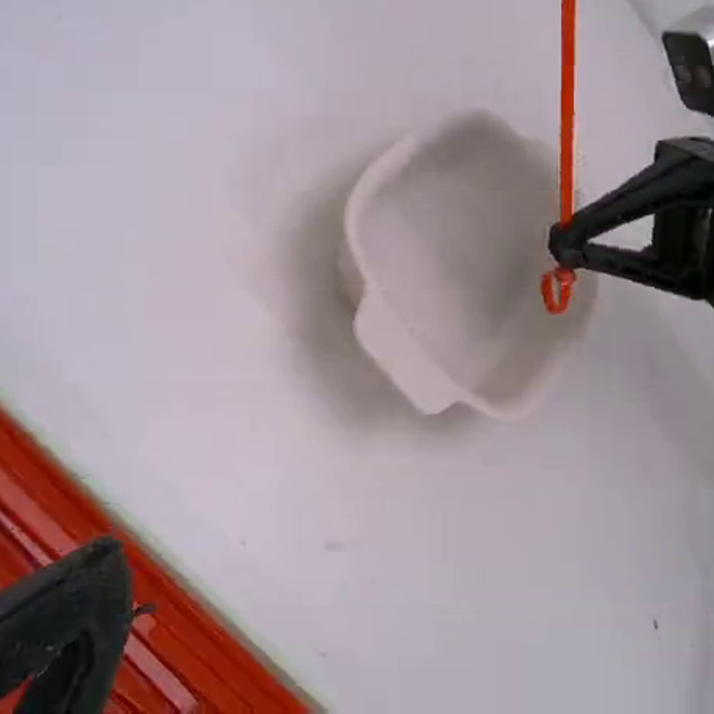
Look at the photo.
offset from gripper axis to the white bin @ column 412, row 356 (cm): 1 left, 5 down
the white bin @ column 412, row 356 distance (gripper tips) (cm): 17
